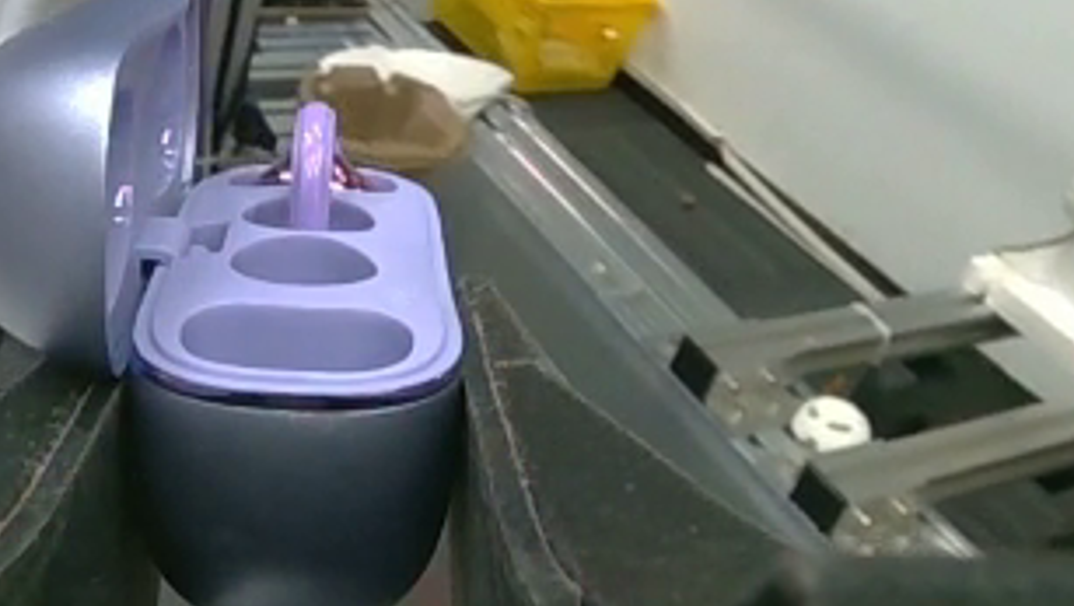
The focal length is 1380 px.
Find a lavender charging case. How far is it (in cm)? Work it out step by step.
Location: (274, 313)
Edges: (46, 22), (423, 571)
Span in the image = sqrt((423 - 46)^2 + (571 - 22)^2) = 666 px
Real span ≈ 5.3 cm
Depth = focal length * real span / span in the image = 1380 * 5.3 / 666 = 11.0 cm
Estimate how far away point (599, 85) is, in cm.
311.3
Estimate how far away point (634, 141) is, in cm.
291.1
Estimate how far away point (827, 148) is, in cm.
268.2
